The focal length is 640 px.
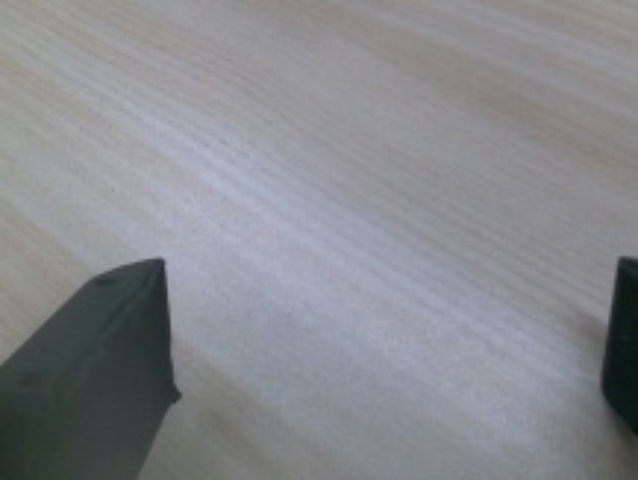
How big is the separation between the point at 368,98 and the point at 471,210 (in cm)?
3.5

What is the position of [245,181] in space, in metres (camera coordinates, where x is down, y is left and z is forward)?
(-0.012, 0.015, 0.134)

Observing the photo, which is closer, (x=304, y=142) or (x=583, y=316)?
(x=583, y=316)

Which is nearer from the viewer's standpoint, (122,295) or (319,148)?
(122,295)

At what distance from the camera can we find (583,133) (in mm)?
129

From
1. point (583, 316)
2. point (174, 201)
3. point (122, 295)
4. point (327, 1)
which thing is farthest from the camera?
point (327, 1)

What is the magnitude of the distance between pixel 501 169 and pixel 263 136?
1.99 inches

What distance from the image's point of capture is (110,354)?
0.074 meters

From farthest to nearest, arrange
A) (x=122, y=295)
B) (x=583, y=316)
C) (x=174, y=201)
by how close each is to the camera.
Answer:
(x=174, y=201) > (x=583, y=316) > (x=122, y=295)

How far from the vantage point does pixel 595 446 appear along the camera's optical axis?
10.2 cm

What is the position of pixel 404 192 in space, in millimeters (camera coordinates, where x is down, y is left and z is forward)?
(-9, -17, 128)

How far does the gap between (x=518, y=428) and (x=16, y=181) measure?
11.6 centimetres

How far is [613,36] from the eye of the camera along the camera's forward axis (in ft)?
0.456

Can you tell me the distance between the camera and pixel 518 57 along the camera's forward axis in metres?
0.140

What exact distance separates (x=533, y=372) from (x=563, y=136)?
50 millimetres

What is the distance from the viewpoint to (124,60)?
155 millimetres

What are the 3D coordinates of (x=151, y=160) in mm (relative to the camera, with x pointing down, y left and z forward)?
(-17, 36, 140)

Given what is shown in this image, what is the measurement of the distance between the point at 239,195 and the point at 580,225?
0.067 m

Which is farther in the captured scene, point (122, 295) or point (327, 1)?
point (327, 1)

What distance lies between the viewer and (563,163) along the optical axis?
126 millimetres

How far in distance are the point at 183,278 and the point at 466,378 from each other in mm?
57

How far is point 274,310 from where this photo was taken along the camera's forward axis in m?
0.120

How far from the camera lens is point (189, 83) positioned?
149 millimetres
